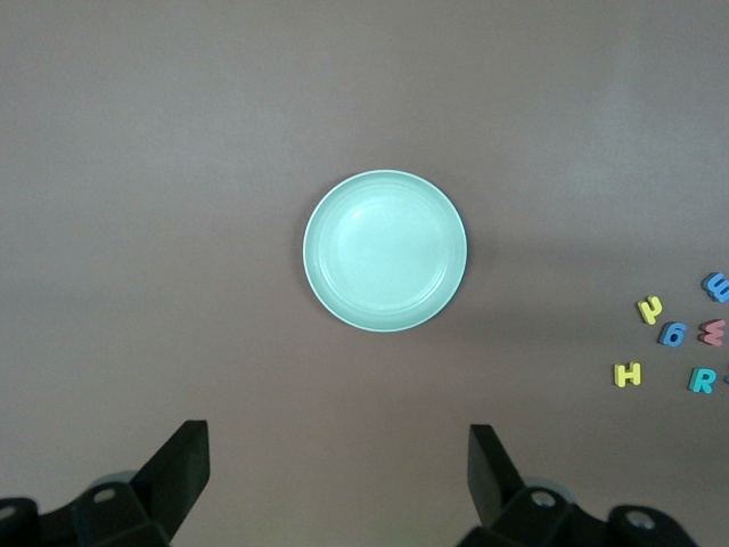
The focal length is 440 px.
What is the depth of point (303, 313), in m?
0.580
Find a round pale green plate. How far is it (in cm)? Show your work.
Position in the image: (385, 234)
Edge pixels: (303, 250), (466, 250)
Span in the image = 466 − 303 = 163 px
Physical span ≈ 19.9 cm
Depth = focal length × physical span ÷ span in the image = 440 × 19.9 ÷ 163 = 53.7 cm
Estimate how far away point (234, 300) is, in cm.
57.6
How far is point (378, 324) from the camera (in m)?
0.562
